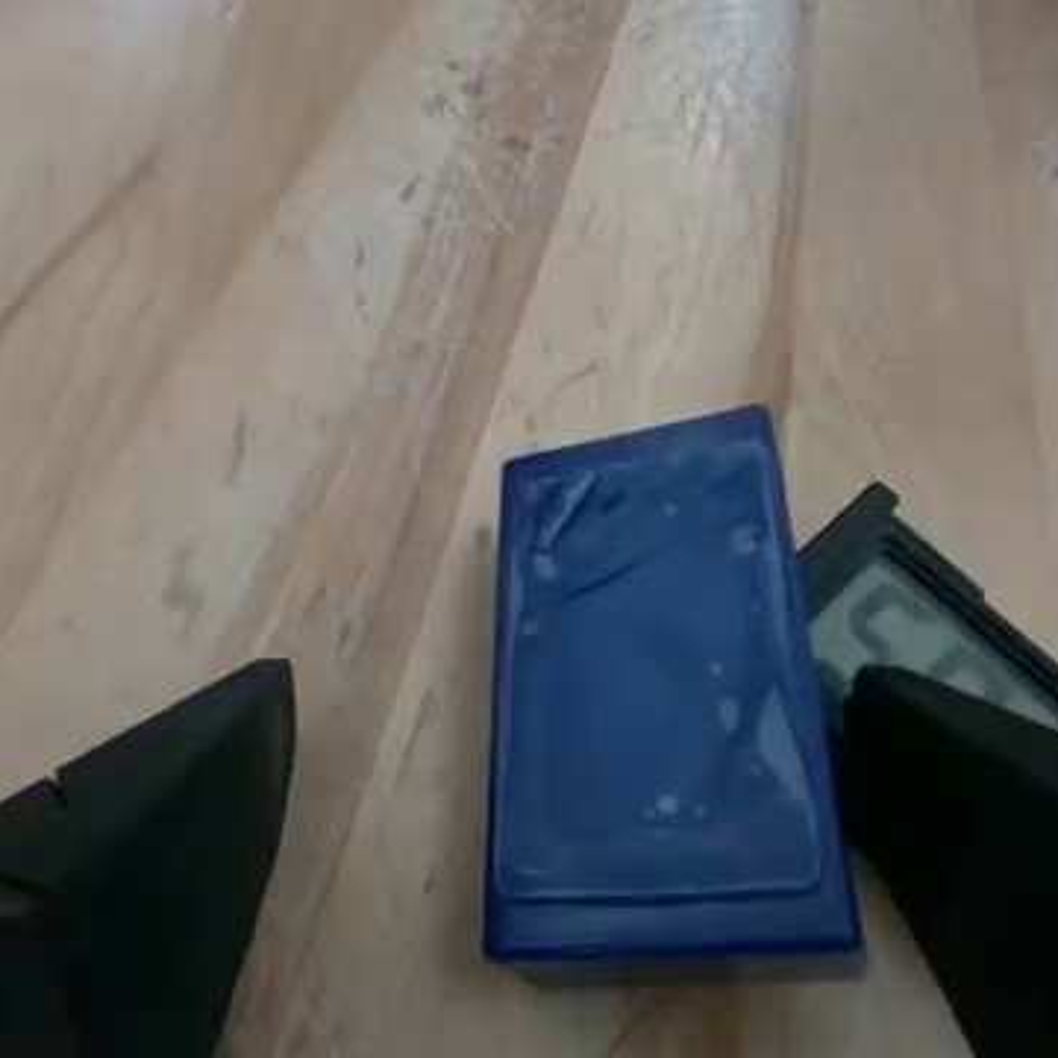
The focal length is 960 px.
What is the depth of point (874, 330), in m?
0.175
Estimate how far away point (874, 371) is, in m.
0.169
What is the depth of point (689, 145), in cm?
19.9
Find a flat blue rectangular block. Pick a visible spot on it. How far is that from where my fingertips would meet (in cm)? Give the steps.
Where the fingertips would meet: pixel (563, 690), depth ≈ 10.9 cm
Flat blue rectangular block: pixel (659, 692), depth ≈ 9.7 cm
Ahead = object depth - fingertip depth = 9.7 - 10.9 = -1.2 cm
Right of the fingertips ≈ 0.9 cm
Down from the fingertips ≈ -0.2 cm
Straight-line distance = √(ahead² + right² + down²) = √((-1.2)² + 0.9² + (-0.2)²) = 1.5 cm
